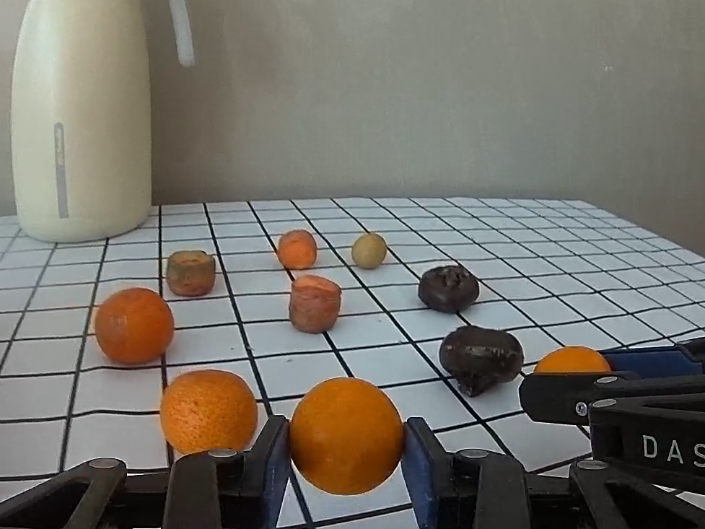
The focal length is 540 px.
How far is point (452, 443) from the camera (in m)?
0.233
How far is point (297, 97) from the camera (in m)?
0.571
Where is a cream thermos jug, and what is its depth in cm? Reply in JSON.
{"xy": [81, 79], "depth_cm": 37.4}
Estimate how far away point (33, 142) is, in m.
0.380
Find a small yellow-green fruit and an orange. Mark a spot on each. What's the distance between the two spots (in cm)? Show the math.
Small yellow-green fruit: at (369, 249), depth ≈ 40.6 cm
Orange: at (346, 434), depth ≈ 13.4 cm
Gap across the image ≈ 7.4 cm
Depth gap = 40.6 - 13.4 = 27.2 cm
Total distance = sqrt(gap across the image^2 + depth gap^2) = sqrt(7.4^2 + 27.2^2) = 28.2 cm
